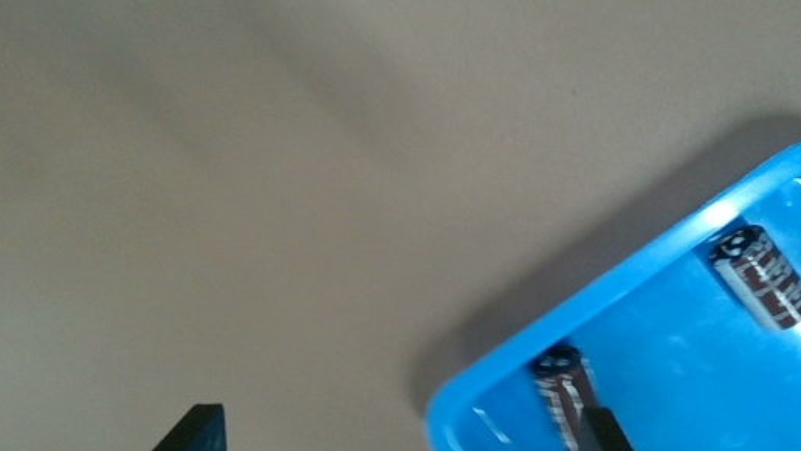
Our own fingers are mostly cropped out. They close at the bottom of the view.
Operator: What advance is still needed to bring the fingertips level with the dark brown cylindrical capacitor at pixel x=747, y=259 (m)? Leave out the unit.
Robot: 0.123
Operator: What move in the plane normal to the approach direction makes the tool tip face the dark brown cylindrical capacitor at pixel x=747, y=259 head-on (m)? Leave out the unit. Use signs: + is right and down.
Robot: (0.156, -0.029)
